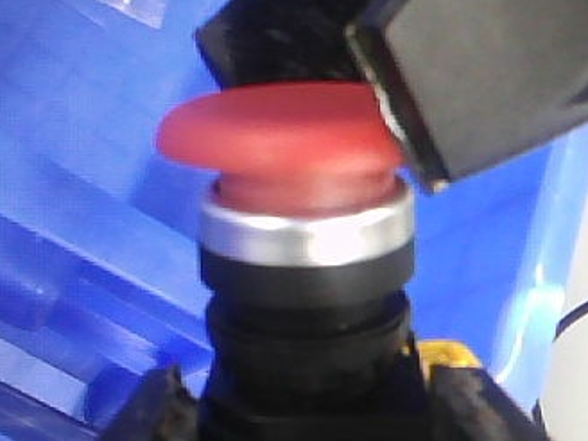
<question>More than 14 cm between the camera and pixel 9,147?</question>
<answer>yes</answer>
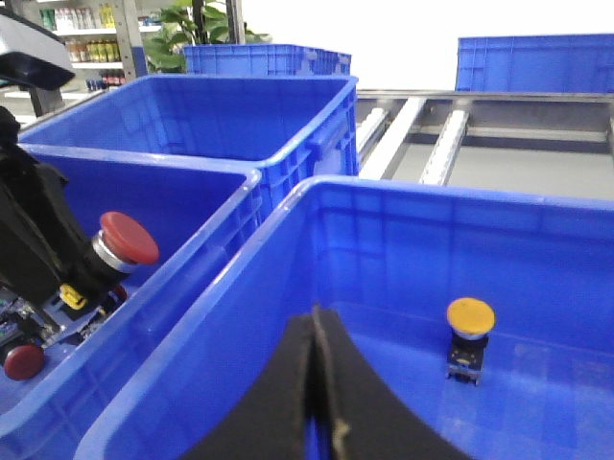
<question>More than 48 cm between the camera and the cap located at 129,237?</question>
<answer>no</answer>
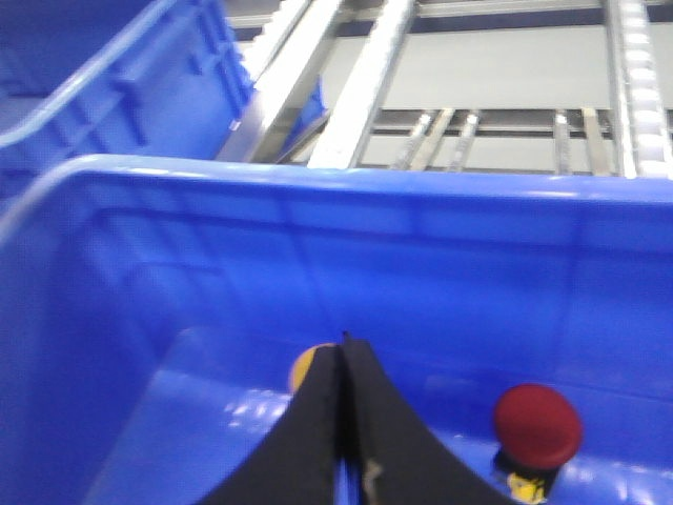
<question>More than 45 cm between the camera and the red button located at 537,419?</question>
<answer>no</answer>
